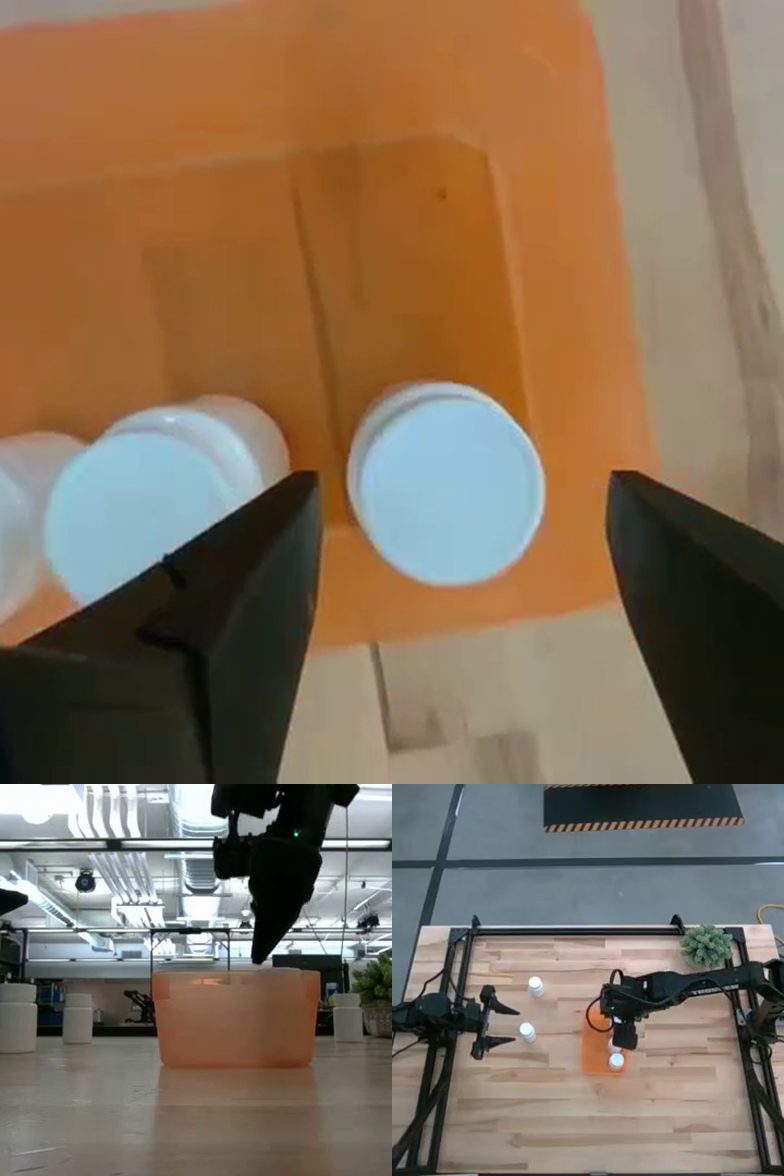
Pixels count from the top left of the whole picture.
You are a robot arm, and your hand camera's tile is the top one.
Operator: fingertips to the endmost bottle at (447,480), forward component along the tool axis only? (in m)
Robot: 0.020
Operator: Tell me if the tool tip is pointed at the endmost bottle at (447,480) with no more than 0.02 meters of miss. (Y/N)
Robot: Y.
